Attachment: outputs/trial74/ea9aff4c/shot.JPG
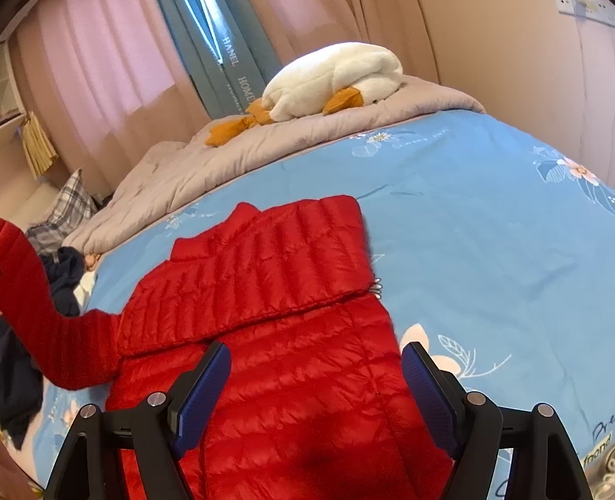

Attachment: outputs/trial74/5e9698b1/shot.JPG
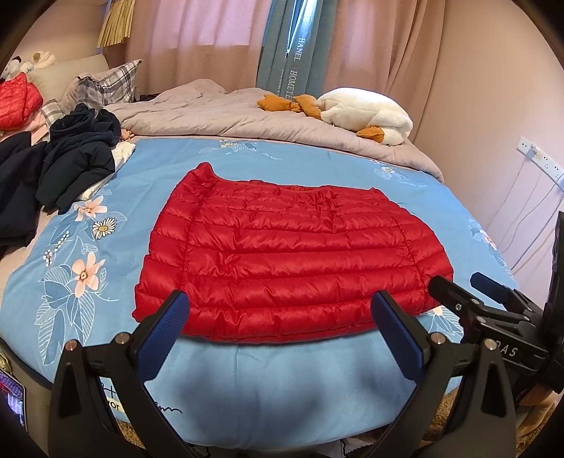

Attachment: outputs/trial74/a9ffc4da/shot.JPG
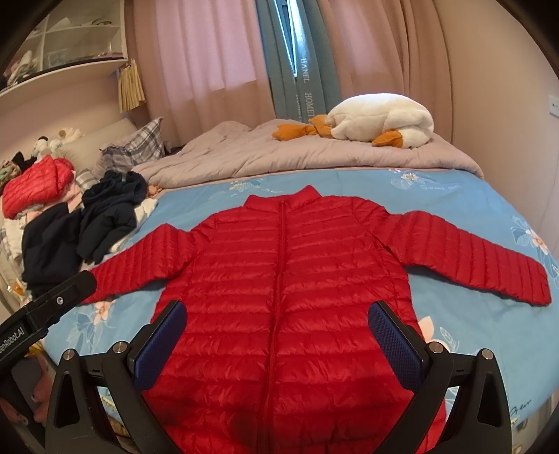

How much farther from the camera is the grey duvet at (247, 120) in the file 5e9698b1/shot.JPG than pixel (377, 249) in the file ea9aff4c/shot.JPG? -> 40.7 centimetres
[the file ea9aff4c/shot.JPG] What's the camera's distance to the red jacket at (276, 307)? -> 26.9 centimetres
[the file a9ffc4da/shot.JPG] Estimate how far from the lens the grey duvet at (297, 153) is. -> 75.1 centimetres
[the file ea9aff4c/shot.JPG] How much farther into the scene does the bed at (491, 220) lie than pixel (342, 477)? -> 15.5 centimetres
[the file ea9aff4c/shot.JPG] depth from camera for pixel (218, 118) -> 126.8 centimetres
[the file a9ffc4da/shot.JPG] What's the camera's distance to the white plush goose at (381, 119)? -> 67.5 centimetres
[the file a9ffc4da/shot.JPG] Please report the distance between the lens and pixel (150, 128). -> 108.6 centimetres
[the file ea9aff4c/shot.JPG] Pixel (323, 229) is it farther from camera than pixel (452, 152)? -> no
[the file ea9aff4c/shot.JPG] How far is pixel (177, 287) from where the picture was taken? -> 36.0 centimetres
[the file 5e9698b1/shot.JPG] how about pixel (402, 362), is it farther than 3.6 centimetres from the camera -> yes
